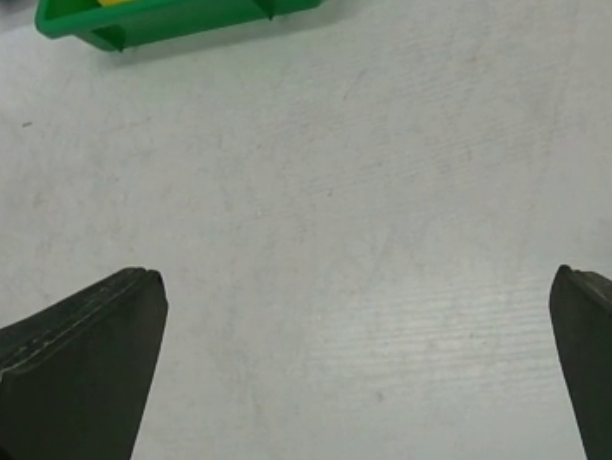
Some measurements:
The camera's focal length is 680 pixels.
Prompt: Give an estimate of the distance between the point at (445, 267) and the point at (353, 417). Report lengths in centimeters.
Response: 10.1

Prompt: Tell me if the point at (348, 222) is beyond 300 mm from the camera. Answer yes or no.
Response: yes

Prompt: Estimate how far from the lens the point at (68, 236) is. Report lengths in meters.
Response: 0.555

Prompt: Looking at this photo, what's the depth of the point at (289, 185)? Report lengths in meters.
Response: 0.461

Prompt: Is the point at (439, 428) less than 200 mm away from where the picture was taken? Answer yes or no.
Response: no

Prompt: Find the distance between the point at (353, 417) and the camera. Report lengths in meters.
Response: 0.396

